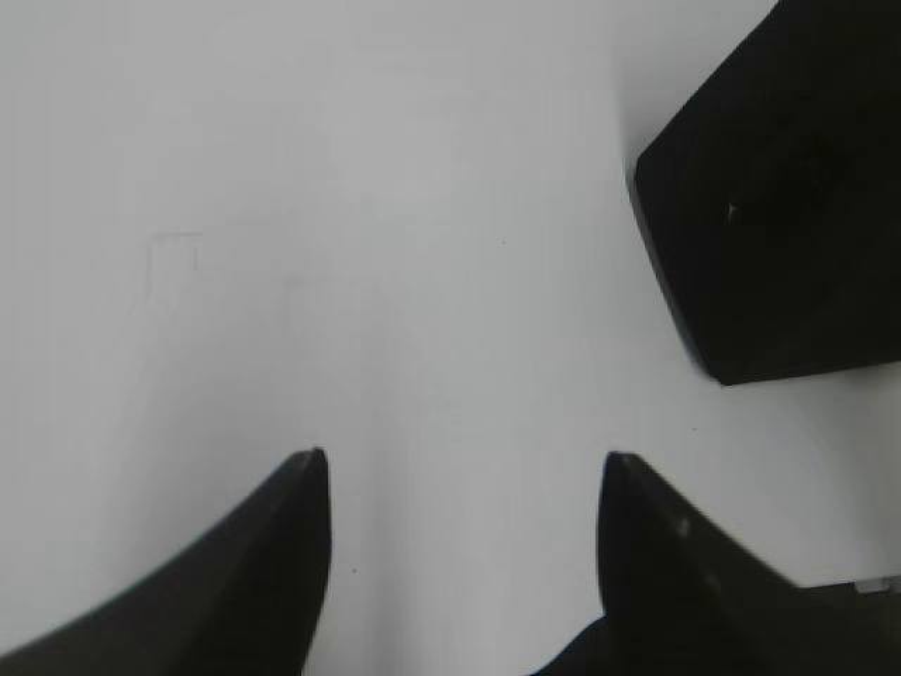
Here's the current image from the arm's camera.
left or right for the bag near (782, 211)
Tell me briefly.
Hmm, right.
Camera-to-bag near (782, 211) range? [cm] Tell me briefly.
Close to 32.2 centimeters.
